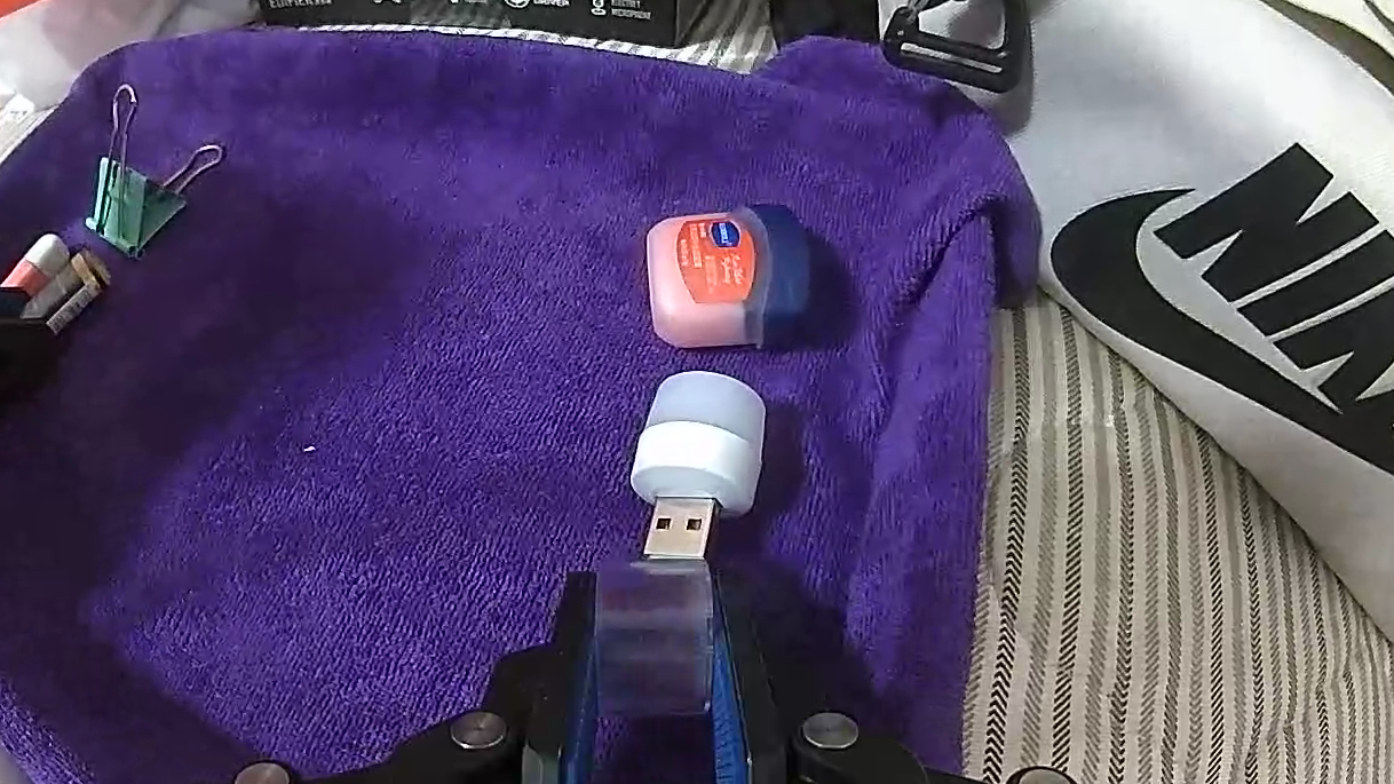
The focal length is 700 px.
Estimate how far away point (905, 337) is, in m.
0.146
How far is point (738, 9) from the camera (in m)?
0.267
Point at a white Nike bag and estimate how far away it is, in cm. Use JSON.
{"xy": [1213, 96], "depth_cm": 9.5}
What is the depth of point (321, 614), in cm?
12.6
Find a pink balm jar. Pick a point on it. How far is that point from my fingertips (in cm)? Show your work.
Where the fingertips would meet: at (660, 611), depth ≈ 12.9 cm
Pink balm jar: at (721, 279), depth ≈ 14.8 cm
Forward = object depth − fingertip depth = 14.8 − 12.9 = 1.9 cm
Right of the fingertips ≈ 1.3 cm
Down from the fingertips ≈ -6.6 cm
Distance = √(forward² + right² + down²) = √(1.9² + 1.3² + (-6.6)²) = 7.0 cm
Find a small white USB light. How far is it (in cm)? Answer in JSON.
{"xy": [698, 445], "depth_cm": 12.3}
